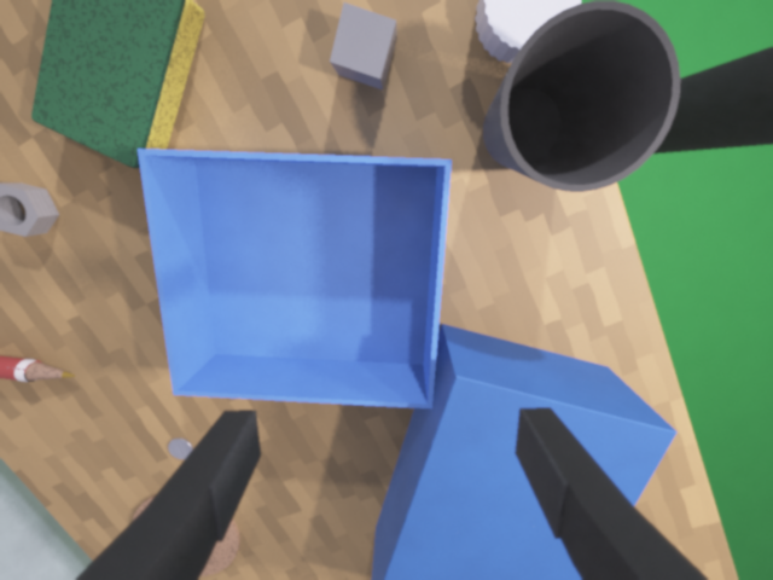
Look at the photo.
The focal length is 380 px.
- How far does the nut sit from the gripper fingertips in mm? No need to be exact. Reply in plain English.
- The nut is 306 millimeters away.
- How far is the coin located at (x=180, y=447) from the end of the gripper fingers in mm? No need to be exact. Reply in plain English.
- The gap is 313 millimeters.
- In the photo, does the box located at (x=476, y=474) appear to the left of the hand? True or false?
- False.
